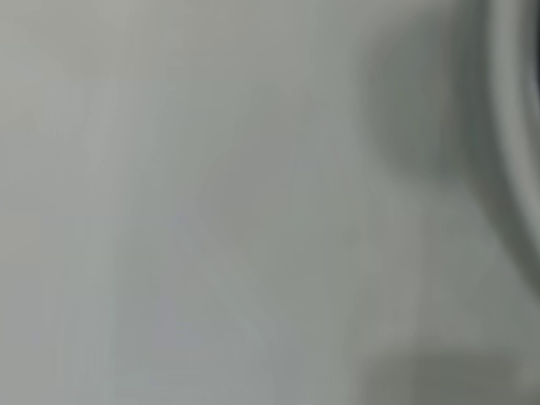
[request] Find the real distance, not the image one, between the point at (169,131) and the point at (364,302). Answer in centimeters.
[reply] 4.8 centimeters
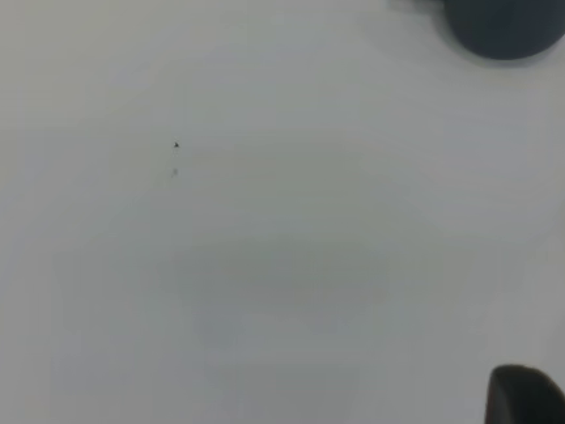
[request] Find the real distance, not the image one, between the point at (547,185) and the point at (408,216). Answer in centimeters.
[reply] 9.7 centimeters
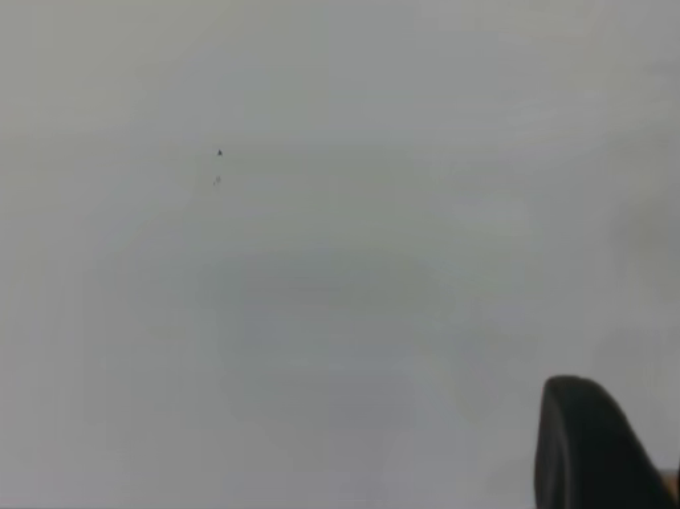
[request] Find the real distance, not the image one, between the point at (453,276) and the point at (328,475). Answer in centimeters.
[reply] 14.7 centimeters
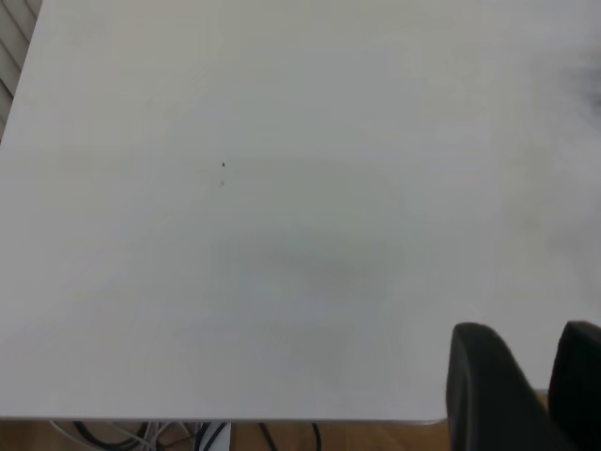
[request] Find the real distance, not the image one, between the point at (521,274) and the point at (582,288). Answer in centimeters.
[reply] 5.2 centimeters
